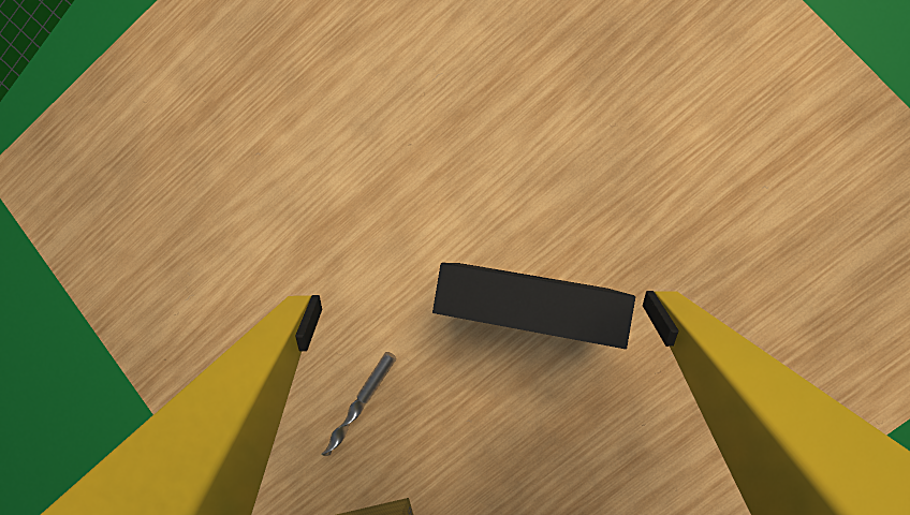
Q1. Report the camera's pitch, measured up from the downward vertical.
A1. 8 deg

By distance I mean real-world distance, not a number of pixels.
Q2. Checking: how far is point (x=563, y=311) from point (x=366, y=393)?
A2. 12 cm

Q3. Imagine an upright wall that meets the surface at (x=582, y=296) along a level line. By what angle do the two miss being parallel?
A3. 90 deg

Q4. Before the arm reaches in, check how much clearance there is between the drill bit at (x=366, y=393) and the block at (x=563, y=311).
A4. 4 cm

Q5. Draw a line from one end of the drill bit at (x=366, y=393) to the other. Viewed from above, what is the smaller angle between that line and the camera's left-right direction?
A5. 56 deg

